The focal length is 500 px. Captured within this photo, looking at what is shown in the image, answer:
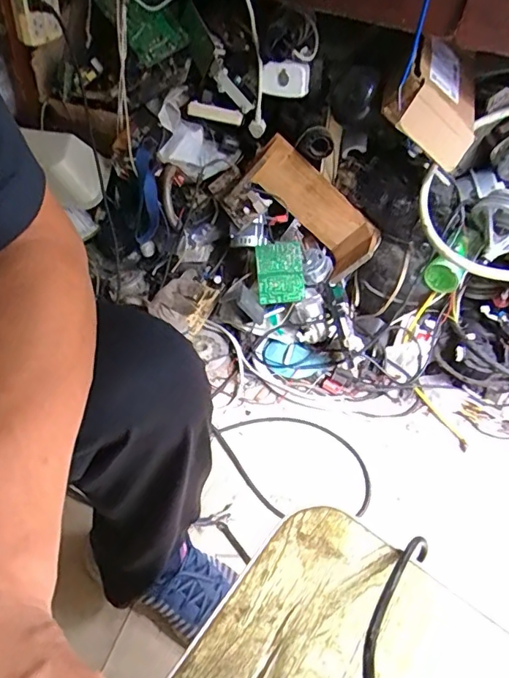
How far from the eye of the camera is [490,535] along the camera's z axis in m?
0.889

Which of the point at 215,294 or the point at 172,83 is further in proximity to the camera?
the point at 215,294

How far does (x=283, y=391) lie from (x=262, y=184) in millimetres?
435

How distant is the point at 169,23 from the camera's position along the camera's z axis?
37.63 inches

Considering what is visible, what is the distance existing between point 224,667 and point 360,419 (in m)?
0.742

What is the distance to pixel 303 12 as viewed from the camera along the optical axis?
858 millimetres

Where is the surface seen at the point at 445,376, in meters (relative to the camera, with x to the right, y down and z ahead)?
(0.395, 0.078, 1.036)

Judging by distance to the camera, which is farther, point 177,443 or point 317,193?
point 317,193

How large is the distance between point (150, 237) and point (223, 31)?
1.377 feet

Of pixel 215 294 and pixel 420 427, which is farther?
pixel 215 294

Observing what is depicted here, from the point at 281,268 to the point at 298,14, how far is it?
0.448 meters

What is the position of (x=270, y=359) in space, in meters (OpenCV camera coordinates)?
(0.033, 0.044, 1.054)

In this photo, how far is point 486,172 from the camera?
1004 millimetres

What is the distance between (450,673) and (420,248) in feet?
2.747

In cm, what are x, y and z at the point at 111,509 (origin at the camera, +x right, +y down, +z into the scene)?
(-13.4, 16.1, 47.0)

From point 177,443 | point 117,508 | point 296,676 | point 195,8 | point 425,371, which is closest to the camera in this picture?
point 296,676

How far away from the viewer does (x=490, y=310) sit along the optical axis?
1.025 metres

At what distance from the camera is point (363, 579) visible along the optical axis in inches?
13.14

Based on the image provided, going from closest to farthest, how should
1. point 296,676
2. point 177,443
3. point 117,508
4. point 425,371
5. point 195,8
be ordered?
point 296,676 → point 177,443 → point 117,508 → point 195,8 → point 425,371

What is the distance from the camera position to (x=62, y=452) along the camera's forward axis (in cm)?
27.0

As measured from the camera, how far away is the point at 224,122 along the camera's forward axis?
97.5 centimetres

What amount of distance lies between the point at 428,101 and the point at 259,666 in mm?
822

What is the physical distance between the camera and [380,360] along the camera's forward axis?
1.046m
